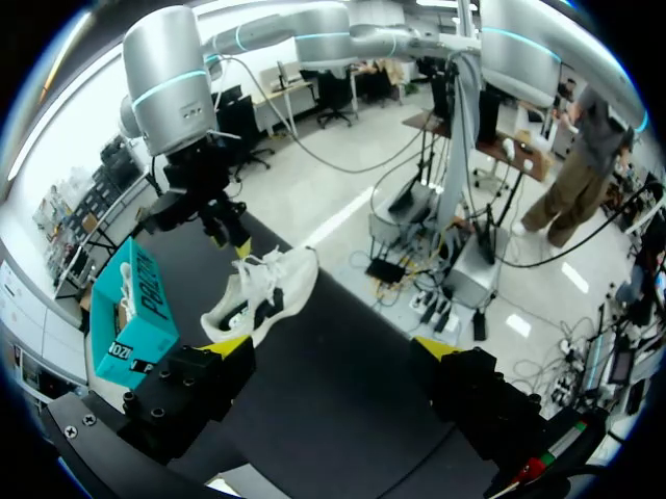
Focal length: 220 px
Along the camera's viewing axis, the surface at (162, 206) is twenty centimetres out.
The camera sees the surface at (184, 253) at a depth of sixty-four centimetres.
The surface at (419, 287) sits one hundred nine centimetres from the camera.
From where the picture was taken, the surface at (326, 163) is about two hundred twenty-one centimetres away.
The surface at (346, 305) lies at roughly forty-five centimetres from the camera.
The camera is separated from the surface at (381, 95) by three hundred thirty-six centimetres.
The Euclidean distance from the surface at (184, 253) to the surface at (162, 206) measures fifty-four centimetres.
